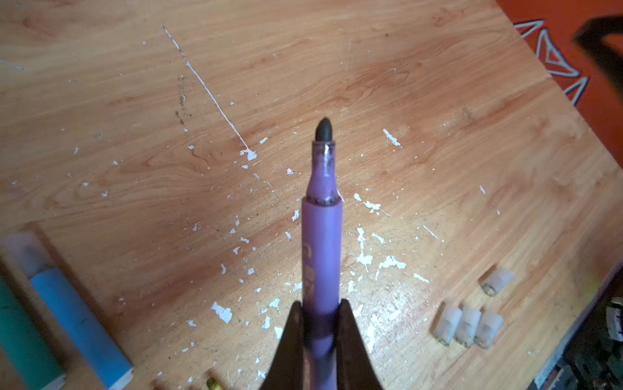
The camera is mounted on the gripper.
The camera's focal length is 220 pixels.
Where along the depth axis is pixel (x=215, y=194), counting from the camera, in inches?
Close to 8.4in.
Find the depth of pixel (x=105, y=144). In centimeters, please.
The depth is 20.3cm.
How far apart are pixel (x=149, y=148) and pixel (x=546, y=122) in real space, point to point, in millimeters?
Approximately 564mm.
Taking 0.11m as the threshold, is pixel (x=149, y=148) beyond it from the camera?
Yes.
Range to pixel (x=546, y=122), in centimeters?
Somewhere near 35.9cm.
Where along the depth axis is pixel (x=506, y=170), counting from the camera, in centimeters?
About 30.9cm.
